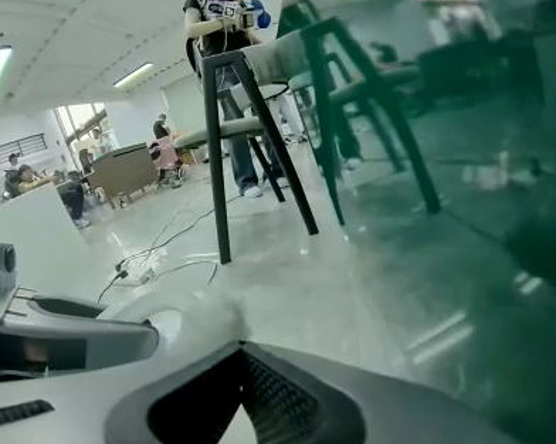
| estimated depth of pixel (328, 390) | 2.4in |
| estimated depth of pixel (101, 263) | 36.8in |
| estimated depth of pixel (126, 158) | 94.0in |
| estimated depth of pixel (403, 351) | 13.1in |
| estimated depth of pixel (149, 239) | 43.1in |
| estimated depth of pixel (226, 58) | 19.3in |
